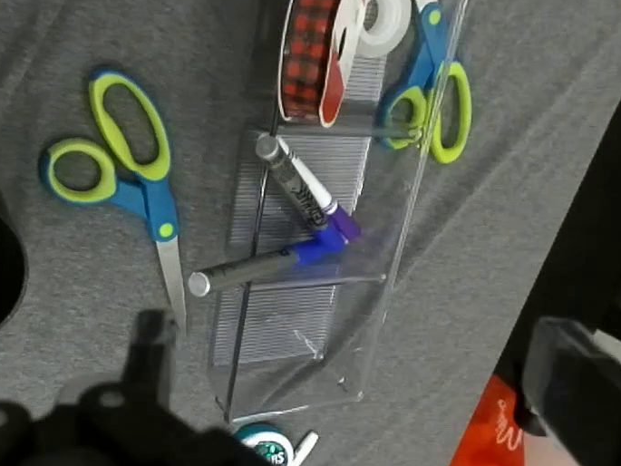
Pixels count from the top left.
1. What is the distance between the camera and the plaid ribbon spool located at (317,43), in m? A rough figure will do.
Looks like 0.37 meters.
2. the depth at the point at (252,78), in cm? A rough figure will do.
The point at (252,78) sits about 46 centimeters away.
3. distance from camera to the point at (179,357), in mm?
It's roughly 509 millimeters from the lens.
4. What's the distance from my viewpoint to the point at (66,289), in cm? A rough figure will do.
Roughly 44 centimeters from the viewpoint.
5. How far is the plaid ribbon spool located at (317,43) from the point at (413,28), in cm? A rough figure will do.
They're about 16 centimeters apart.
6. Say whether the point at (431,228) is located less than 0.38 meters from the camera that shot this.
No.
